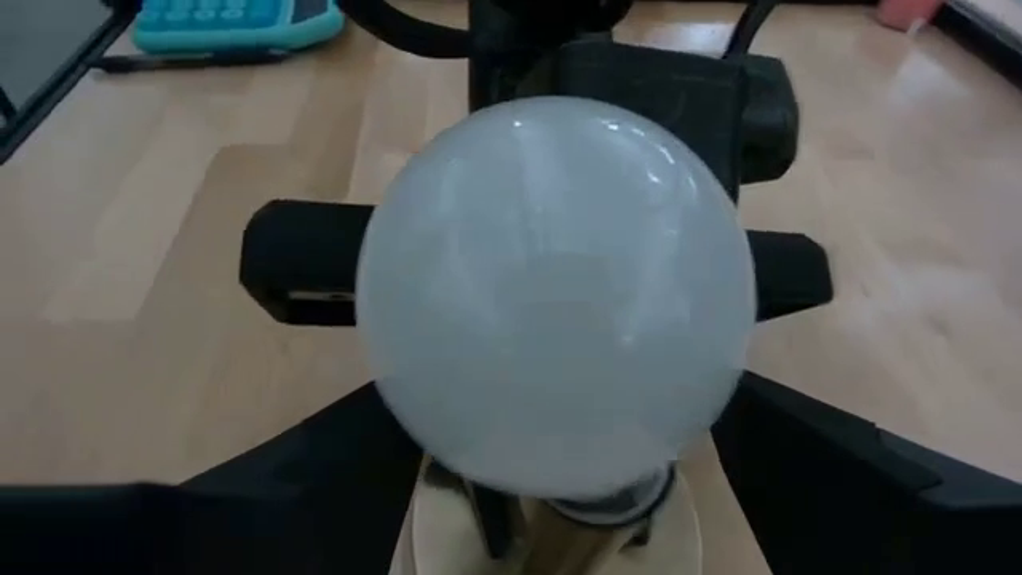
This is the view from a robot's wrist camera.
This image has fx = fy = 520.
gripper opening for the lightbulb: 5.7 cm.
